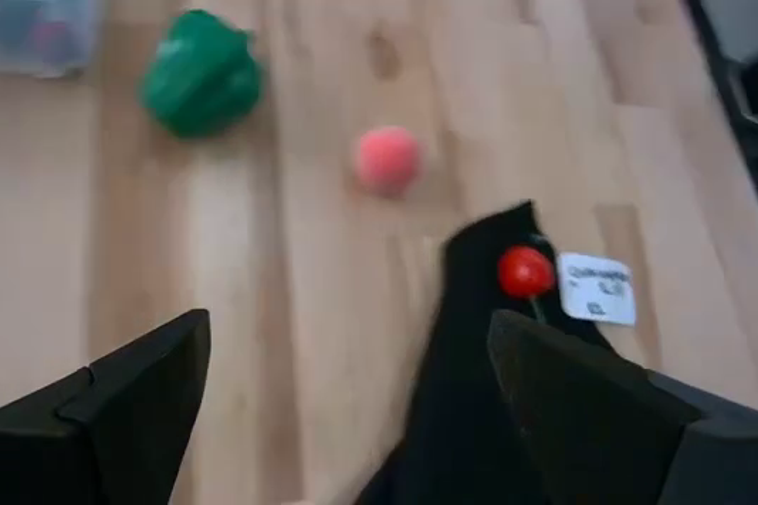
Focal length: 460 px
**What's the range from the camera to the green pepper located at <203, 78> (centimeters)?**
19.3

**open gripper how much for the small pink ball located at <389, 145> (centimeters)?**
3.0

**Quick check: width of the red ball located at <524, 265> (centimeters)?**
2.6

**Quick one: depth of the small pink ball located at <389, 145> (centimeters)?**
21.8

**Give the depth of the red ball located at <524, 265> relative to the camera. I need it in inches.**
8.7

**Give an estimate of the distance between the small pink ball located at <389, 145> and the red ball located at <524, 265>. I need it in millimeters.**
87

